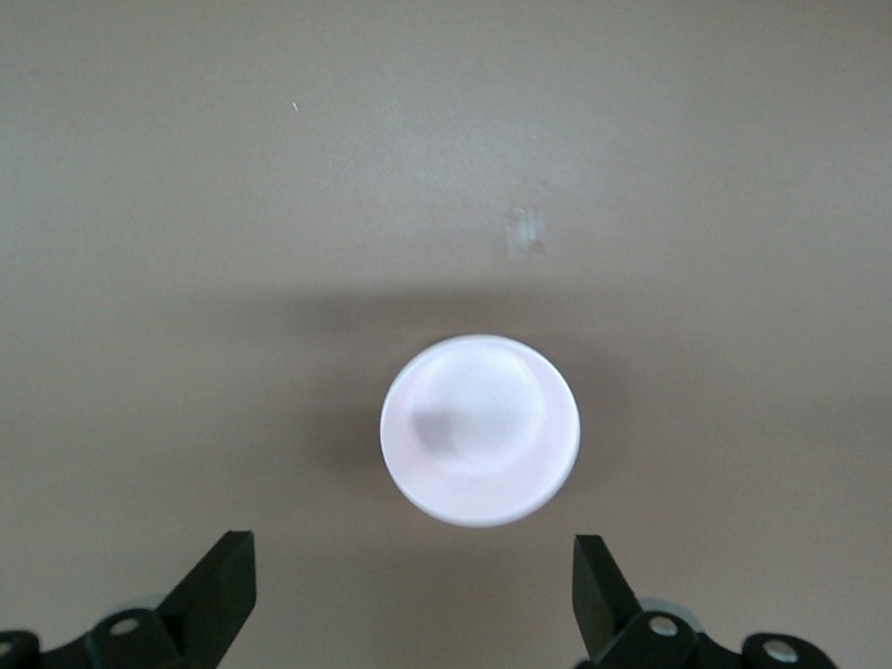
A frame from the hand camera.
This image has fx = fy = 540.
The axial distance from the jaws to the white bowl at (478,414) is 20.2 centimetres.
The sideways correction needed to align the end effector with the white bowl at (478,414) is 2.9 centimetres right.
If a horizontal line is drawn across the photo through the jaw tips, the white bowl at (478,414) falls above it.
